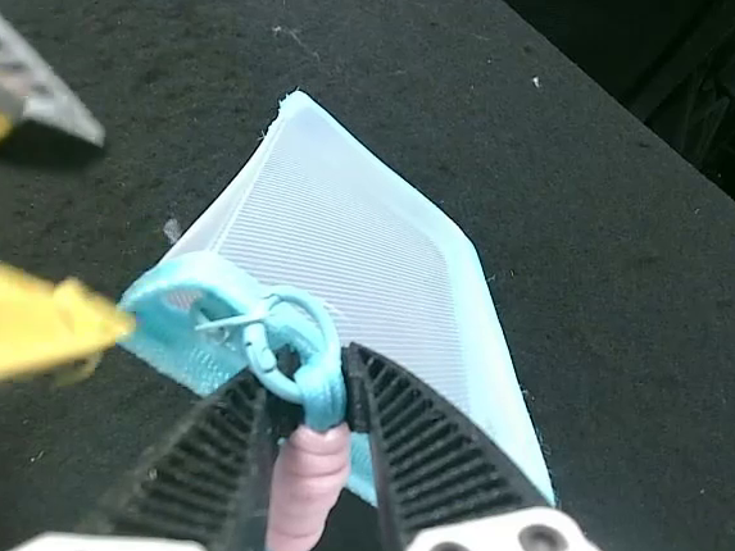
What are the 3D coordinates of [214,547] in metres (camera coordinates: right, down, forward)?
(-0.021, 0.037, 0.078)

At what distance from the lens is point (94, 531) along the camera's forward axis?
0.08 metres

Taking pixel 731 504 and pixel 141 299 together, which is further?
pixel 731 504

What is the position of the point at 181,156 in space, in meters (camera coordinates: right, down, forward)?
(-0.093, -0.059, 0.292)

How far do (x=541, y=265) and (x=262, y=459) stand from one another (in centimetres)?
25.2

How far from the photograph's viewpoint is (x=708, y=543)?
26.7 centimetres

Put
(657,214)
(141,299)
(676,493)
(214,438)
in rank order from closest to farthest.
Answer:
(214,438) → (141,299) → (676,493) → (657,214)

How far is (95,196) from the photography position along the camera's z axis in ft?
0.89

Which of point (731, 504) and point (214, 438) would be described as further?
point (731, 504)

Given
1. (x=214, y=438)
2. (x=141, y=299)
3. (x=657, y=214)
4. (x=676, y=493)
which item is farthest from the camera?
(x=657, y=214)

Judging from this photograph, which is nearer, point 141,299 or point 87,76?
point 141,299

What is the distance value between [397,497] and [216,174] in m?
0.23

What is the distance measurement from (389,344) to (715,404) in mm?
205

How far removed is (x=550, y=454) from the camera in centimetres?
26.8

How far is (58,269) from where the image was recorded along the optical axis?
0.25 meters

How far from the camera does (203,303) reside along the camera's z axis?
0.444 ft

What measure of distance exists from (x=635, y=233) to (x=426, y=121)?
5.77 inches

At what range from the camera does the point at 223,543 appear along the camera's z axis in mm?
79

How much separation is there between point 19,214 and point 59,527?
0.441 ft

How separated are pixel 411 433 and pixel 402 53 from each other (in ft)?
1.09

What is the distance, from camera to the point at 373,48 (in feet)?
1.24

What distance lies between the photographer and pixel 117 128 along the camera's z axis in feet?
0.95

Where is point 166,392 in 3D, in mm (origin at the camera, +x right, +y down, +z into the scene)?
(-81, 47, 234)
